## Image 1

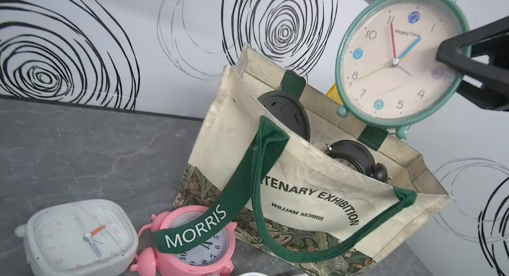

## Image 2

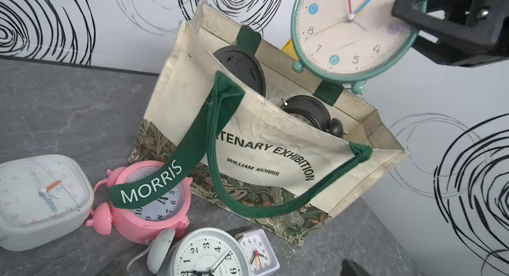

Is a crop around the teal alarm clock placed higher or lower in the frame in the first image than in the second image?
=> lower
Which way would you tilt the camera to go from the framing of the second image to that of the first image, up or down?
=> up
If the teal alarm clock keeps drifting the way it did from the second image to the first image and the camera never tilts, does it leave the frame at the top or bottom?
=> bottom
